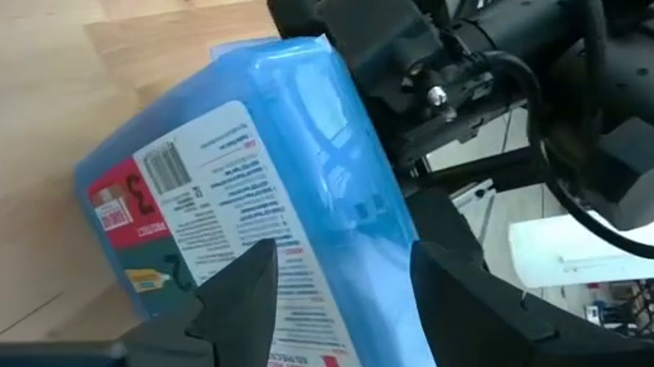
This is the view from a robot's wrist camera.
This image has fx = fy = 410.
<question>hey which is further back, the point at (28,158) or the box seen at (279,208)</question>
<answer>The point at (28,158), it's more distant.</answer>
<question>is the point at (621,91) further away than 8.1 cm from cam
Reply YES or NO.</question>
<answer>YES</answer>
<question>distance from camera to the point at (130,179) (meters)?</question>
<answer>It's roughly 0.166 m from the lens.</answer>
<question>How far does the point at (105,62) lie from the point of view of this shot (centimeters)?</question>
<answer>Maybe 27.2 cm.</answer>
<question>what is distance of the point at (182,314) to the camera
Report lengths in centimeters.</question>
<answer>Its depth is about 6.5 cm.</answer>
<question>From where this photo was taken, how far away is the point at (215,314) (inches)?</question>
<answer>2.6 in.</answer>
